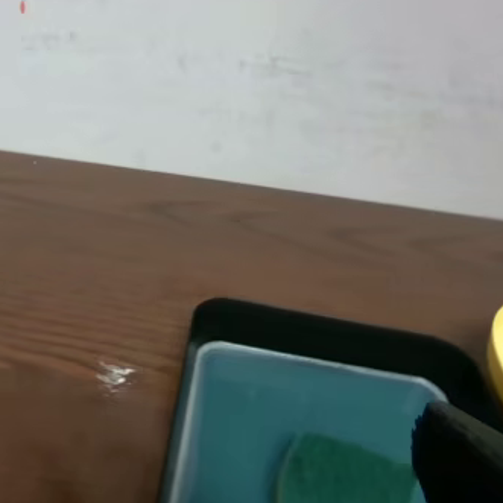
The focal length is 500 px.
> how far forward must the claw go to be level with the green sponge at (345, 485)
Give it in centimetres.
About 10.2 centimetres.
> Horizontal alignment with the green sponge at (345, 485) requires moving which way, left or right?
Right.
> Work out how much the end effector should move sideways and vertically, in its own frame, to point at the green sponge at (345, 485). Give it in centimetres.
7.7 centimetres to the right, 14.4 centimetres down.
